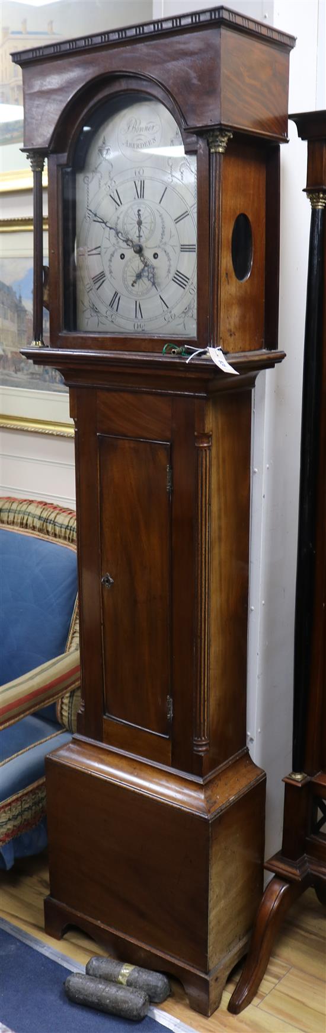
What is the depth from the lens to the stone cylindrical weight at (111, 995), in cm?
208.2
